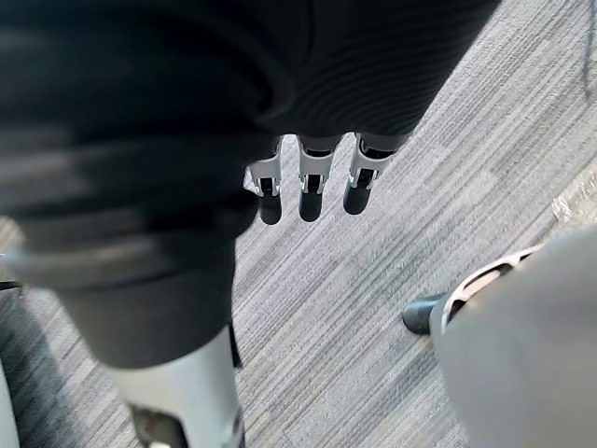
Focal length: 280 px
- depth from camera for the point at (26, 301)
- 86.8 cm.
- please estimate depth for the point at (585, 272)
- 17.8 cm.
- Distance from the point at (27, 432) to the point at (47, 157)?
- 117.3 cm.
